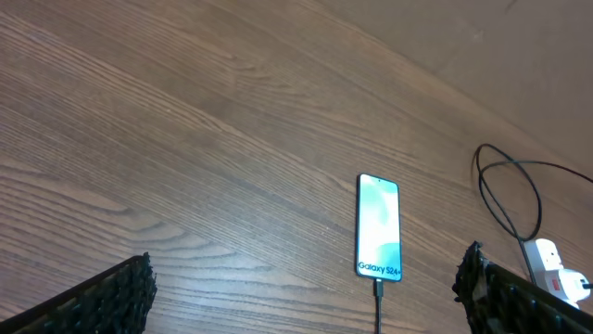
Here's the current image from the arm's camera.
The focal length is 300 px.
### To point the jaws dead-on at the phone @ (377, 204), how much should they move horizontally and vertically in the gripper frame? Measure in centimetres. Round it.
right by 12cm / down by 19cm

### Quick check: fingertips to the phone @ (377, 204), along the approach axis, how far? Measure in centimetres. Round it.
33cm

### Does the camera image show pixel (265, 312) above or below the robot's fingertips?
below

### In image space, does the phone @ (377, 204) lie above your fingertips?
yes

